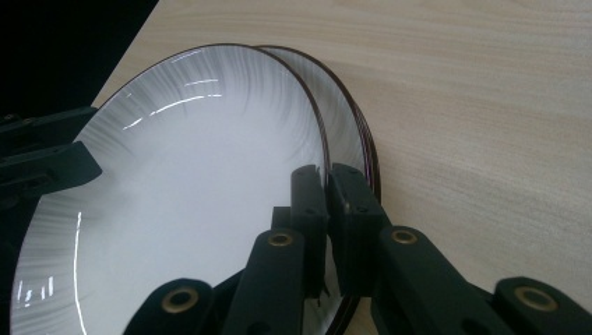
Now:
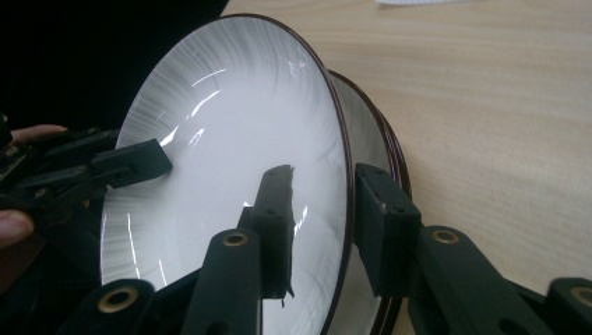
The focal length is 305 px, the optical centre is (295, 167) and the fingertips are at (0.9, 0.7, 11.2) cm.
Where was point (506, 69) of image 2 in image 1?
[450, 59]
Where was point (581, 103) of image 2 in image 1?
[508, 90]
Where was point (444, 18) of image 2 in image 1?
[397, 12]
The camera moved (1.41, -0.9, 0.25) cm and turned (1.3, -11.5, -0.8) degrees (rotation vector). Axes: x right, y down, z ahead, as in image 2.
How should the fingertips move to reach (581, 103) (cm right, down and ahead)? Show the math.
Same point in image 1: (508, 90)
Lens distortion: small
Without the rotation = (508, 90) rotated by (-1.3, 11.5, 0.8) degrees = (615, 88)
Disparity in x = 615 - 581 = 34 px
Pixels from centre = 615 - 295 = 320 px
Depth = (focal length * move right - pixels from centre * move ahead) / disparity = (305 * 1.41 - 320 * 0.25) / 34 = (430.05 - 80) / 34 = 350.05 / 34 = 10.3 cm
Right of the camera = (x - centre x) * depth / focal length = (581 - 295) * 10.3 / 305 = 9.7 cm
Down from the camera = (y - centre y) * depth / focal length = (103 - 167) * 10.3 / 305 = -2.2 cm
Offset = (right, down, depth) - fingertips = (9.7, -2.2, 10.3) - (0.9, 0.7, 11.2) = (8.8, -2.9, -0.9) cm
If I closed now, would that point be between the fingertips? no
